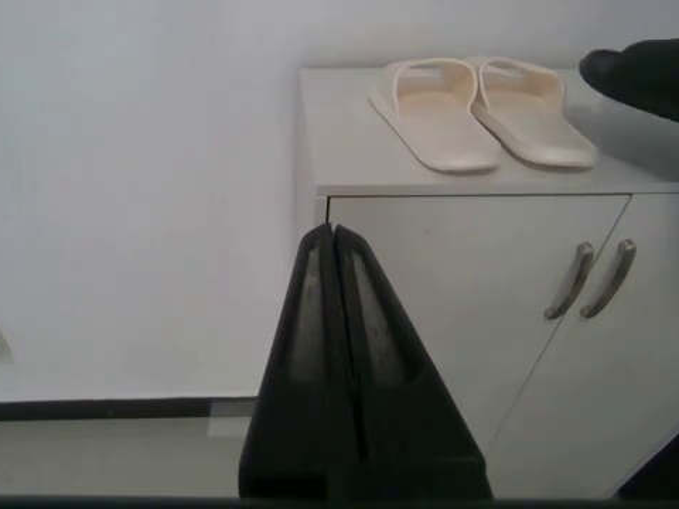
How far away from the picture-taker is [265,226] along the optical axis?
0.670 meters

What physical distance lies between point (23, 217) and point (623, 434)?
2.856 ft

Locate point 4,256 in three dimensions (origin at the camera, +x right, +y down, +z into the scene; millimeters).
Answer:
(-499, 3, 636)

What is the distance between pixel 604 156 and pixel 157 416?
2.909 ft

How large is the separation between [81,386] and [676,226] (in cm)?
93.3

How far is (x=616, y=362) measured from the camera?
1.736 ft

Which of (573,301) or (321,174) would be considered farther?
(573,301)

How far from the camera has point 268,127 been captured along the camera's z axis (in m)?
0.580

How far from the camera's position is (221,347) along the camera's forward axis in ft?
2.683

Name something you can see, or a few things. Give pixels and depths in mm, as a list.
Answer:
- cream slippers [481, 113]: 421 mm
- handles [576, 283]: 420 mm

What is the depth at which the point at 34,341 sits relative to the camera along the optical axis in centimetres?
74.9

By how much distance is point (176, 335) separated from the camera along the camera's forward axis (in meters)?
0.787

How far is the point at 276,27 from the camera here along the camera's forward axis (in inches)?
20.31

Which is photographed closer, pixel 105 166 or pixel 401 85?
pixel 401 85

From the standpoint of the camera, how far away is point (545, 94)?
17.33 inches

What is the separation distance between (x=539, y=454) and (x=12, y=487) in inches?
34.75

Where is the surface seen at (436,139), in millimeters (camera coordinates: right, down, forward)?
(75, -91, 374)

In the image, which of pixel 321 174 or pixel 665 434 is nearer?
pixel 321 174
